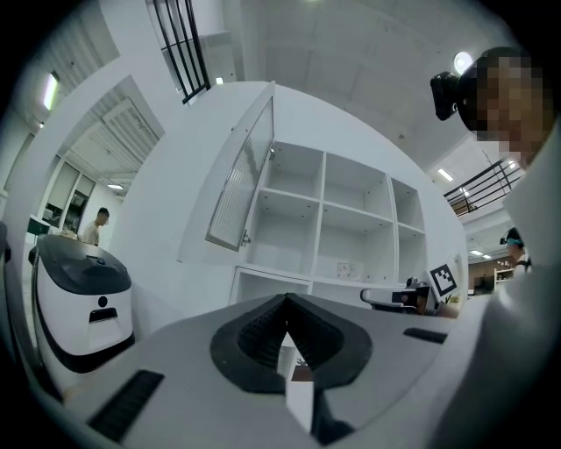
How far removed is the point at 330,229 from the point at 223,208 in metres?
0.644

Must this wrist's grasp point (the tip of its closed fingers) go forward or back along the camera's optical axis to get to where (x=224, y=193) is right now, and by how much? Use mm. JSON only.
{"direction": "forward", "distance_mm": 160}

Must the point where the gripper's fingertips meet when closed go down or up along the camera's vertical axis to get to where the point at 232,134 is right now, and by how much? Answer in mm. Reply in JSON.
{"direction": "up", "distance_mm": 247}

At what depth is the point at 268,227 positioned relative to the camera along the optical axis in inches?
29.05

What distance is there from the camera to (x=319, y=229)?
510mm

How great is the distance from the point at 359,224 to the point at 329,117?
3.954 ft

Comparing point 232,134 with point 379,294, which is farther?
point 232,134

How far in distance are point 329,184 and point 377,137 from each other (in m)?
1.050

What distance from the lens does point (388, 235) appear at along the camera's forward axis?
0.566 meters

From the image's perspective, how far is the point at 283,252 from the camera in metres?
0.706

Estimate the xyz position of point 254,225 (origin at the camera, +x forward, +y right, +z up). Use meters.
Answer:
(0.622, -0.133, -0.003)

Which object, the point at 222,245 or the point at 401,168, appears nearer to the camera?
the point at 222,245

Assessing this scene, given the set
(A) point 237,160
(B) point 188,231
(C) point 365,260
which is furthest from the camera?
(C) point 365,260

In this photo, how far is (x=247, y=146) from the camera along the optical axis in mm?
325

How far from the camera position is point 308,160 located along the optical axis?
2.351 feet

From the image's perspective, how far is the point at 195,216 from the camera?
19.2 cm

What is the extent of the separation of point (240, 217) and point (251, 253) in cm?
31.7

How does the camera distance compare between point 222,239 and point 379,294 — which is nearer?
point 379,294

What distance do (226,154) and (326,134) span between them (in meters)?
1.120

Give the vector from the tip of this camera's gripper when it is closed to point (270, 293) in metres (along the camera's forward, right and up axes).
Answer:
(0.531, -0.071, -0.301)

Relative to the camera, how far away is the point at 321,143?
952 millimetres

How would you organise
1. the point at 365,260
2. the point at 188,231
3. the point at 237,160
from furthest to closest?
the point at 365,260, the point at 237,160, the point at 188,231

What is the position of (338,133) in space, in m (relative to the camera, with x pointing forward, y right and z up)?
(1.030, 0.520, 0.849)

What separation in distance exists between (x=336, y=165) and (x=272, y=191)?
440mm

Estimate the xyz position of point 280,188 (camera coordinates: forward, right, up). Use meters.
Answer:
(0.808, -0.016, 0.232)

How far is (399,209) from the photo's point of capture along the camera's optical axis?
771 mm

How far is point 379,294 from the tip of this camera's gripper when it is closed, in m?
0.203
